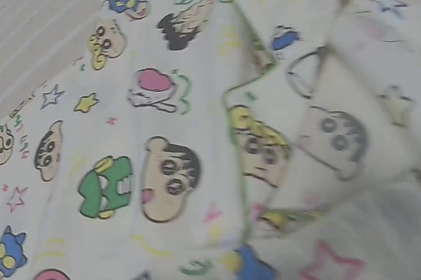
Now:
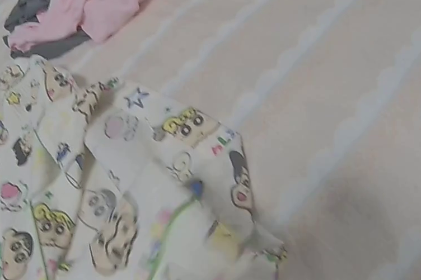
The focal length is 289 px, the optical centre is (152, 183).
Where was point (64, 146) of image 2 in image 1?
[287, 31]
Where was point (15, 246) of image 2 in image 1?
[168, 167]
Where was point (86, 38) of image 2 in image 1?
out of view
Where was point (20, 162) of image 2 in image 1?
[174, 46]
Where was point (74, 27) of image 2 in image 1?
out of view
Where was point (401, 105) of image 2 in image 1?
out of view
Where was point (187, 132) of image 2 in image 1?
out of view
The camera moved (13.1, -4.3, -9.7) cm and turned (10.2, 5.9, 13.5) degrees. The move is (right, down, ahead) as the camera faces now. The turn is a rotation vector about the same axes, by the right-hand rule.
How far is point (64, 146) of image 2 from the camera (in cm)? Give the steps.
Match in image 1: (287, 31)
Lens distortion: too large to triangulate
Estimated depth ≈ 27.5 cm
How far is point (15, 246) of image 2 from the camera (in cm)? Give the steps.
Match in image 1: (168, 167)
Lens distortion: too large to triangulate
Estimated depth ≈ 27.3 cm
